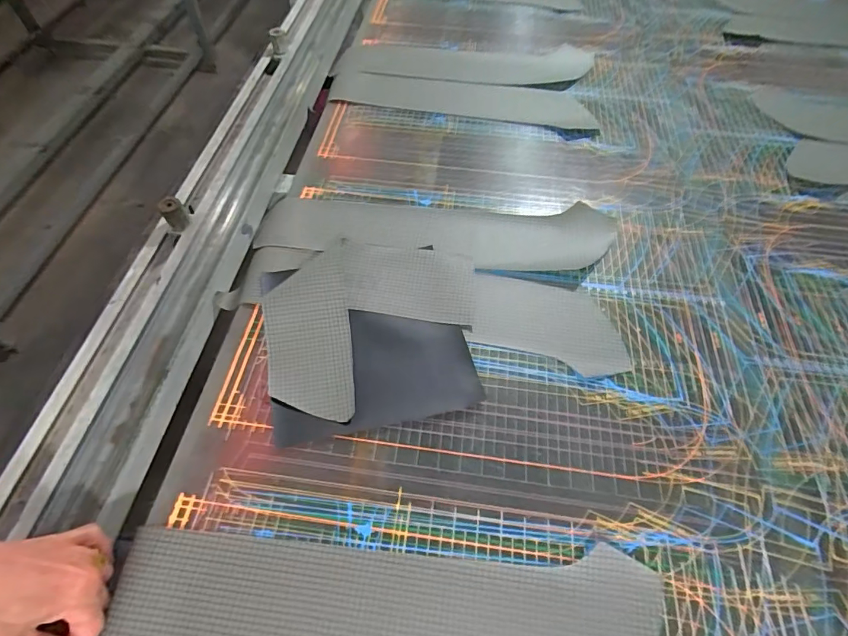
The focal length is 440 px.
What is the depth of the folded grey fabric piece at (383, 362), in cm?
45.9
